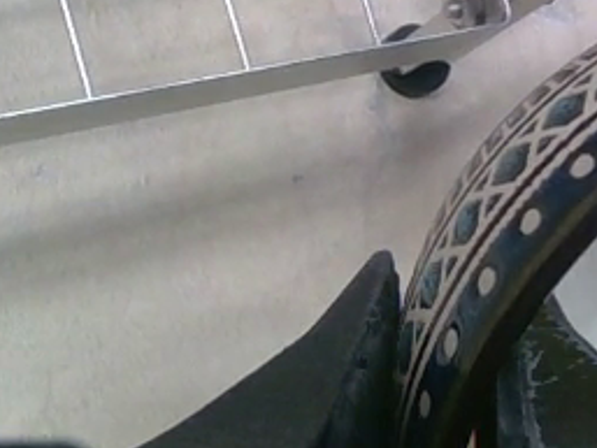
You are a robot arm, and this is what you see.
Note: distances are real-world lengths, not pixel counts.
<question>Distance, point x=77, y=26 to point x=173, y=358? No need to be exact.</question>
<answer>~10 cm</answer>
<question>How far into the scene is point x=451, y=263, counting from the camera? No need to be exact.</question>
<answer>~11 cm</answer>
<question>distance camera point x=77, y=26
No need to be exact.</question>
<answer>~29 cm</answer>
<question>Which is the more faraway one, point x=173, y=358 or point x=484, y=63?</question>
<answer>Point x=484, y=63</answer>
<question>How far from the camera would you say point x=191, y=45 is? No need to be exact.</question>
<answer>~30 cm</answer>
<question>Could you work out the distance between point x=451, y=263 and point x=135, y=161? No need to be exact.</question>
<answer>~20 cm</answer>
<question>Say the depth of point x=180, y=17. No need to be exact.</question>
<answer>~30 cm</answer>
<question>How far is point x=191, y=45 to point x=484, y=63? No need to be exact.</question>
<answer>~10 cm</answer>
